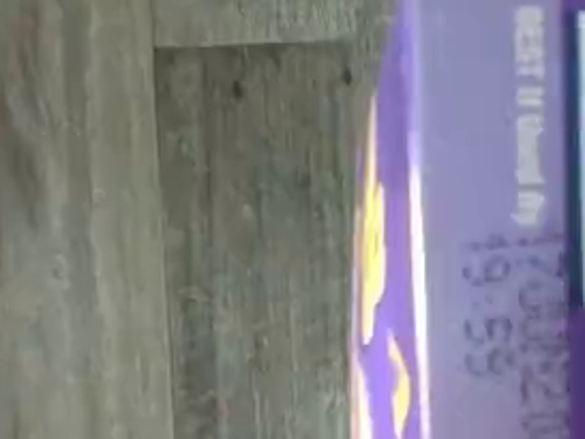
How far is the point at column 161, row 138 from me, looking through this camera?
=> I'd estimate 53.7 cm.
How far is the point at column 155, row 16 from me, looking through this camera?
=> I'd estimate 53.7 cm.
How far is the point at column 63, row 148 from me, looking through this camera?
=> I'd estimate 53.7 cm.
